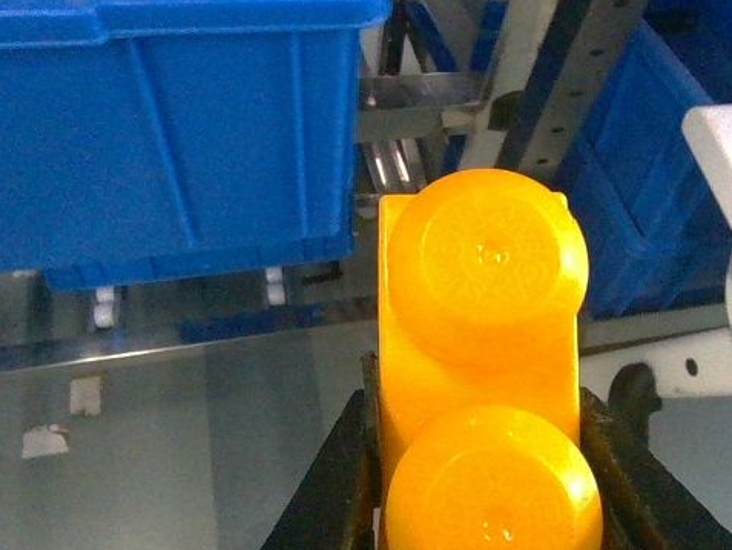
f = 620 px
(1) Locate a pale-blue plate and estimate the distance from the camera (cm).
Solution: I can't answer that: there isn't a pale-blue plate in the photo.
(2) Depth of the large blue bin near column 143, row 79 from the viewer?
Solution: I'd estimate 27.8 cm.
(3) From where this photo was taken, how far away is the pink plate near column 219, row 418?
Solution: I can't see the pink plate here.
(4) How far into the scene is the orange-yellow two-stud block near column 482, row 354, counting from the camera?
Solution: Close to 8.2 cm.
